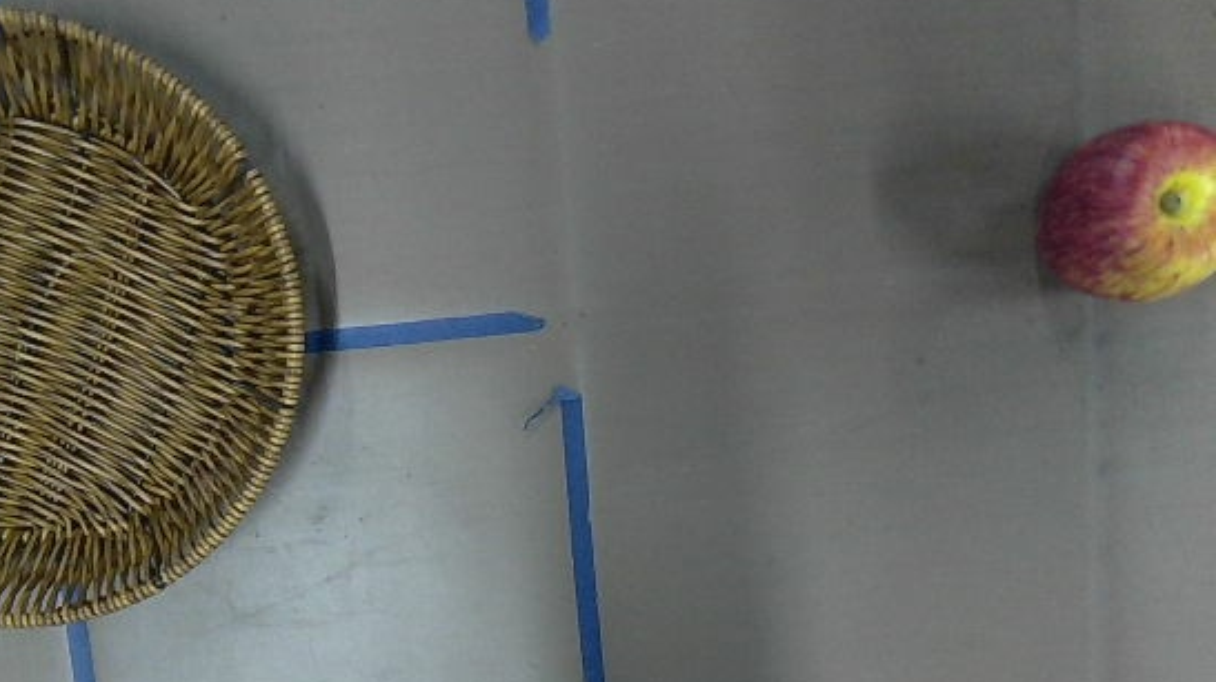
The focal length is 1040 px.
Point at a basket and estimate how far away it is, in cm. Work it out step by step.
Pixel: (7, 172)
Opposite edges: (48, 16), (48, 625)
Apparent size = 625 − 16 = 609 px
Physical size ≈ 24.7 cm
Distance = focal length × physical size / apparent size = 1040 × 24.7 / 609 = 42.2 cm
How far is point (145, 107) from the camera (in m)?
0.425
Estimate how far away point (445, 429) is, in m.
0.471
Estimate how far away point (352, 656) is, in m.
0.487
